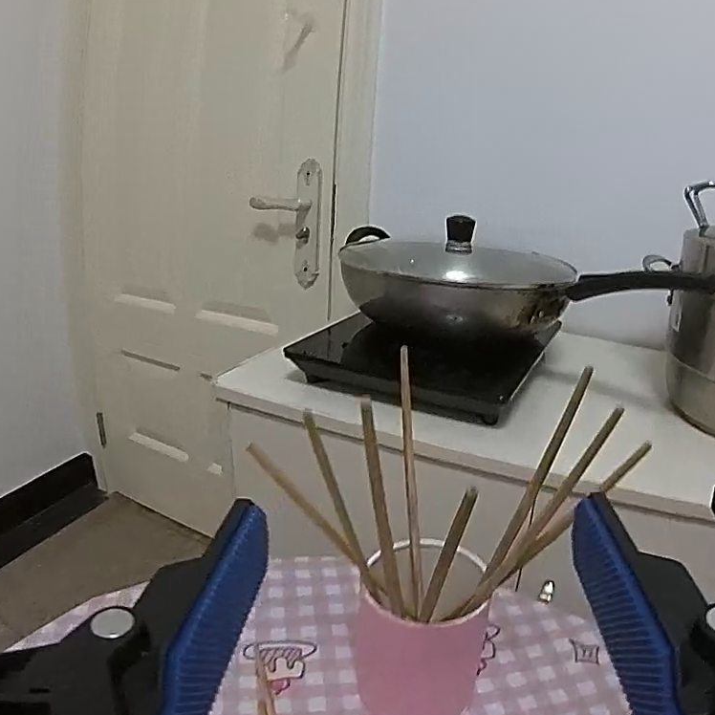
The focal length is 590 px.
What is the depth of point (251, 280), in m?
1.239
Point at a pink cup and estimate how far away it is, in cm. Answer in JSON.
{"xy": [418, 674], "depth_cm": 31.5}
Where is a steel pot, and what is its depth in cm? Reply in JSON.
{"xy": [428, 290], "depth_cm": 66.1}
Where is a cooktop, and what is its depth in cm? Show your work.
Location: (455, 380)
Edges: (294, 364), (530, 374)
Span in pixels = √((530 − 294)² + (374 − 364)²) = 236 px
True span ≈ 27.6 cm
Distance = focal length × true span / span in pixels = 590 × 27.6 / 236 = 69.0 cm
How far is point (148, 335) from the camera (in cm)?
142.4
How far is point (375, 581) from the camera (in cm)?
33.9
